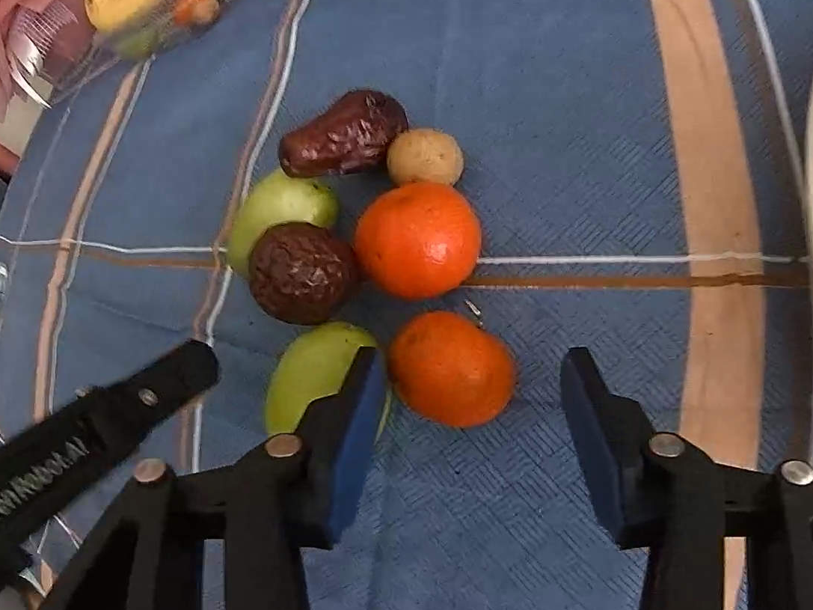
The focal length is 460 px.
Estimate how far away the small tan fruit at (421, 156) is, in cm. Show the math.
Actual span: about 2.7 cm
Edge pixels: (386, 157), (463, 156)
Apparent span = sqrt((463 - 386)^2 + (157 - 156)^2) = 77 px
Distance from the camera = focal length * actual span / apparent span = 460 * 2.7 / 77 = 16.1 cm
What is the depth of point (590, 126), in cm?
15.8
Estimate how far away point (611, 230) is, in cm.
14.4
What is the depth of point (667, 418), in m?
0.118
